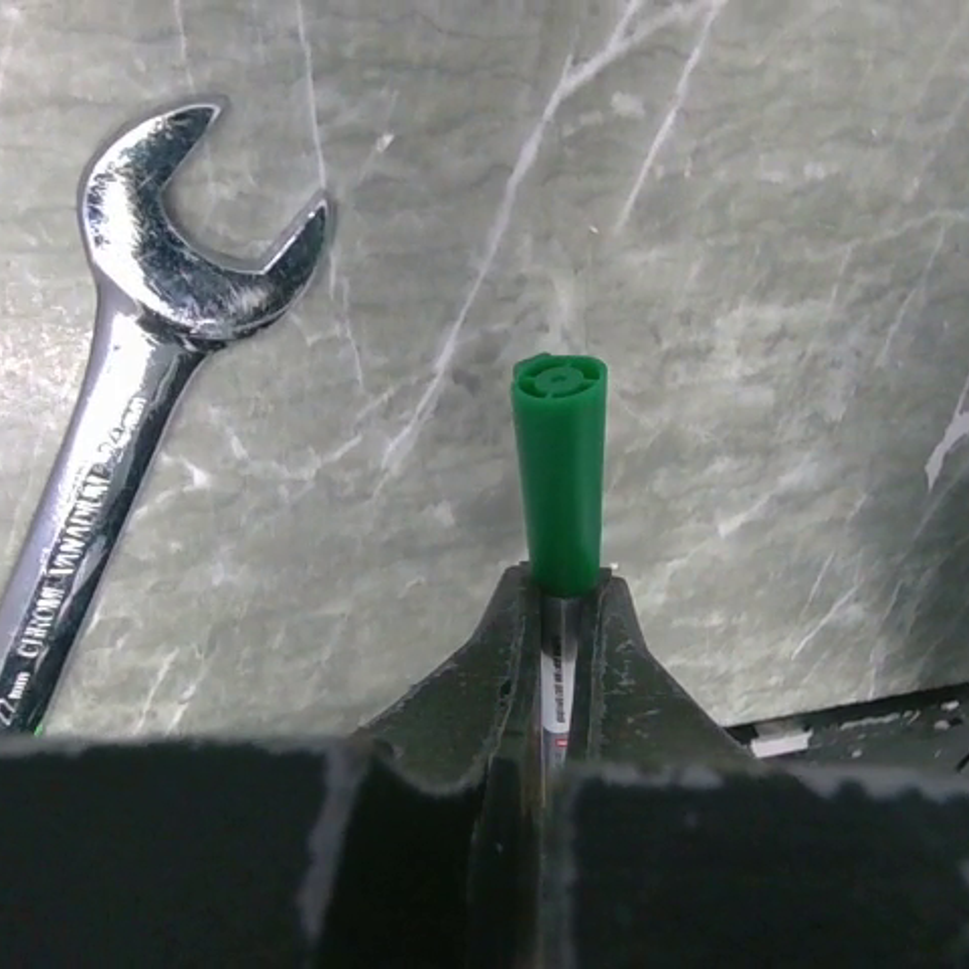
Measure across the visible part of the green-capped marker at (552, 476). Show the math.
Physical span ≈ 1.0 cm
Edges: (521, 476), (600, 476)
Span in the image = 600 - 521 = 79 px
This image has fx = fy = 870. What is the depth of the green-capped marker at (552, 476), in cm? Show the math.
Distance from the camera = focal length × physical span / span in the image = 870 × 1.0 / 79 = 11.0 cm
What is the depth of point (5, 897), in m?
0.031
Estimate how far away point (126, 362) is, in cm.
19.3
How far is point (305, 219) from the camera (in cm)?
19.6
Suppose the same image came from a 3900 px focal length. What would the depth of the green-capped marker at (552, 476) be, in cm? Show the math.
Distance from the camera = focal length × physical span / span in the image = 3900 × 1.0 / 79 = 49.4 cm
